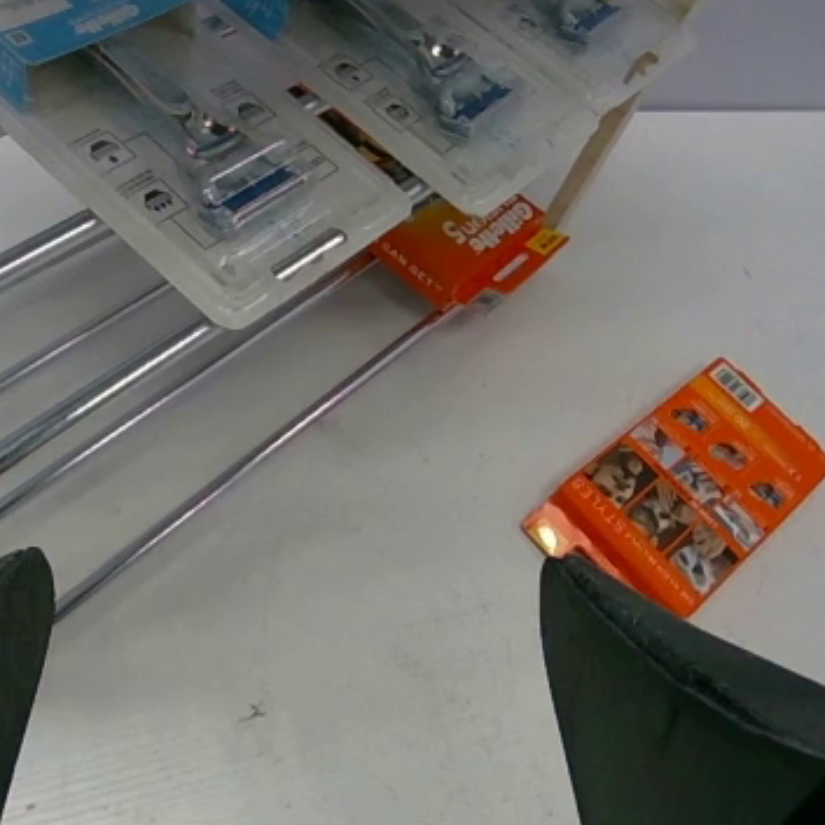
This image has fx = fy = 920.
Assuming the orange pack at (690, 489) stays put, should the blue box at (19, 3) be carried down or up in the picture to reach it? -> down
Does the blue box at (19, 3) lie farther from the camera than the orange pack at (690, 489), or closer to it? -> closer
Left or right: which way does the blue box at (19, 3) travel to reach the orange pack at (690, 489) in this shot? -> right
